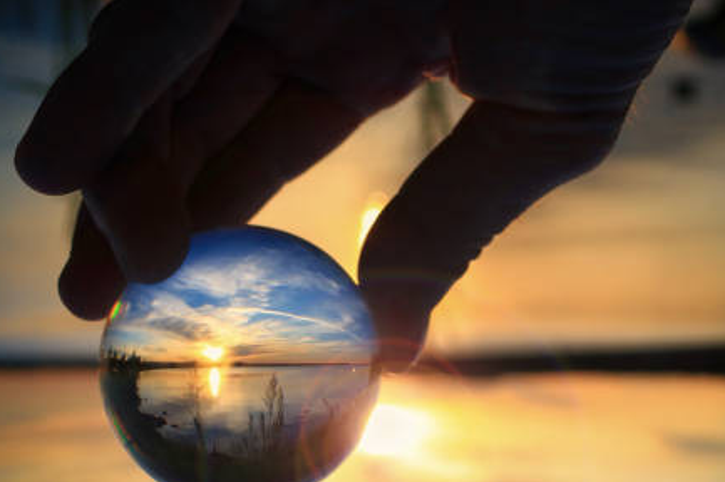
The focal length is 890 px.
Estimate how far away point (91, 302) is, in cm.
22.1
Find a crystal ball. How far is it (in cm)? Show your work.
Position in the image: (241, 367)
Edges: (134, 457), (349, 280)
Size in the image = sqrt((349 - 134)**2 + (457 - 280)**2) = 278 px
True size ~ 6.2 cm
Depth = focal length * true size / size in the image = 890 * 6.2 / 278 = 19.8 cm
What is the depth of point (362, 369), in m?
0.207
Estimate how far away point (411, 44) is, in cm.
24.3
